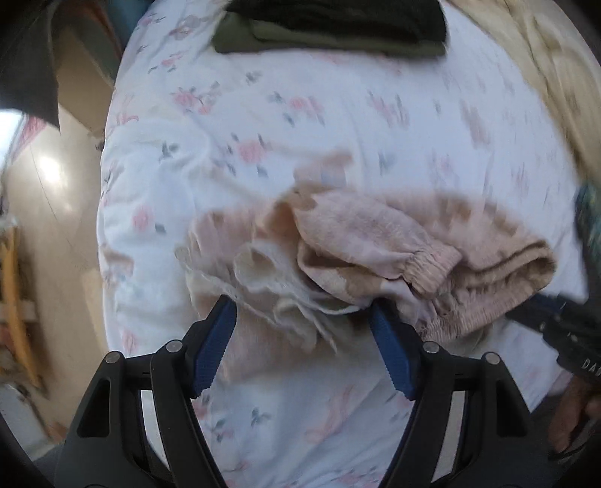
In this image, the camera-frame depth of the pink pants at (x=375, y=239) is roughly 0.113 m.
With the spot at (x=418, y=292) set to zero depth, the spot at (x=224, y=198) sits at 0.057 m.
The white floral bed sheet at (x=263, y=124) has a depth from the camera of 0.183 m.
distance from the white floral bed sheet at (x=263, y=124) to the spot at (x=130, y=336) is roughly 0.209 m
